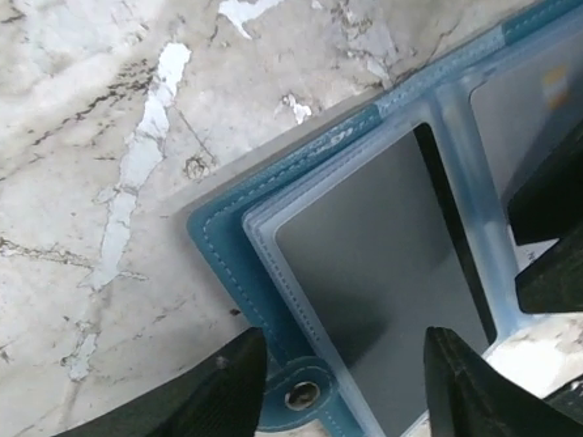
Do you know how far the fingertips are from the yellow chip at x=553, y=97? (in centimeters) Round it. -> 9
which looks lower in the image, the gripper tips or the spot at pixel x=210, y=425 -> The spot at pixel x=210, y=425
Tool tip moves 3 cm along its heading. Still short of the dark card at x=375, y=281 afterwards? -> No
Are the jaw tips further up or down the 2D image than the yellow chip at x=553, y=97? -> Down
